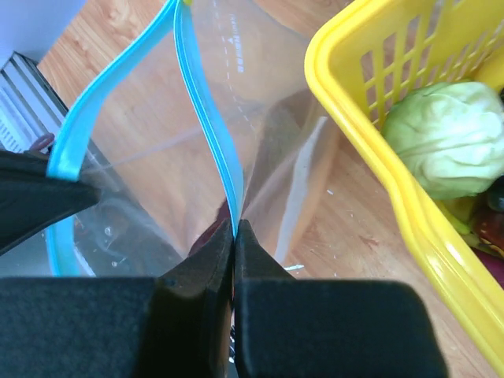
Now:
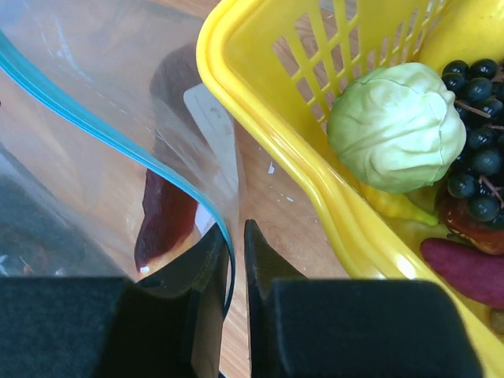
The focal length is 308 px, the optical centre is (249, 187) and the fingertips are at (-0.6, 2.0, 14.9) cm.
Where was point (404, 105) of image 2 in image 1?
[462, 121]
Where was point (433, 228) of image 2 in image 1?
[464, 237]
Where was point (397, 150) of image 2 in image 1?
[448, 160]
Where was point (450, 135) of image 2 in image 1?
[501, 153]
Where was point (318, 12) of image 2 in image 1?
[405, 32]
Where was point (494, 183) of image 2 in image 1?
out of view
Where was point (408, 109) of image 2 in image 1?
[465, 125]
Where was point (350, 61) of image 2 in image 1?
[416, 74]
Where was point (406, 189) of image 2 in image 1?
[448, 196]
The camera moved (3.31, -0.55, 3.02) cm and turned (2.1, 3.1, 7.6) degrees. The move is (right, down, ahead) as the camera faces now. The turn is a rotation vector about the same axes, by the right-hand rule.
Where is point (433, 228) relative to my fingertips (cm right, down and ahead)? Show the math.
Same point in image 1: (464, 237)
Lens distortion: small, but the point shifts too little to triangulate reliably
Depth by eye ≈ 30.0 cm
Right of the camera ≈ 18.2 cm
Down from the camera ≈ 4.1 cm
Offset = (right, down, depth) − fingertips = (18.2, 4.1, 30.0) − (-0.6, 2.0, 14.9) = (18.8, 2.1, 15.1) cm
Between the fingers? no
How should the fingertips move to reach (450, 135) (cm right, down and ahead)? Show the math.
Same point in image 1: (501, 153)
Lens distortion: small
Without the rotation = (501, 153) rotated by (-2.1, -3.1, -7.6) degrees = (468, 135)
Parallax in x = 468 − 450 = 18 px
Pixels from centre = 468 − 249 = 219 px
Depth = (focal length × move right − pixels from centre × move ahead) / parallax = (308 × 3.31 − 219 × 3.02) / 18 = (1019.48 − 661.38) / 18 = 358.1 / 18 = 19.9 cm
Right of the camera ≈ 13.2 cm
Down from the camera ≈ -3.4 cm
Offset = (right, down, depth) − fingertips = (13.2, -3.4, 19.9) − (-0.6, 2.0, 14.9) = (13.8, -5.4, 5.0) cm
Between the fingers? no
